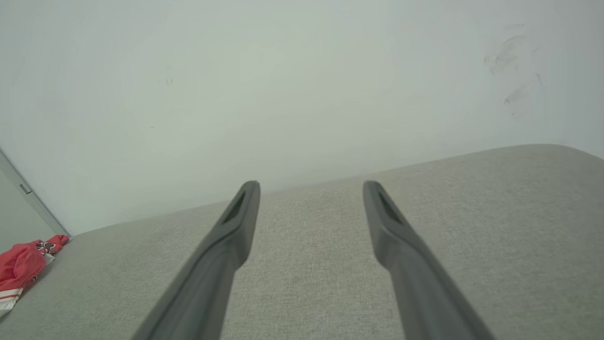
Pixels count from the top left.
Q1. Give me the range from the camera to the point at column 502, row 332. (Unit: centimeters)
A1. 18.4 centimeters

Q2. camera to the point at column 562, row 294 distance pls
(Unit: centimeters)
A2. 19.4 centimeters

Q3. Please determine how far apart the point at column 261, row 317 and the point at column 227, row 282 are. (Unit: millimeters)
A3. 211 millimeters

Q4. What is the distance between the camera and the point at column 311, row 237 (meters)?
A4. 0.341 meters

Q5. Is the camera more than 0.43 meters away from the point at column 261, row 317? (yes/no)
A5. no

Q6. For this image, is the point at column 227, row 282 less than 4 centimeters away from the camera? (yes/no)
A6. no

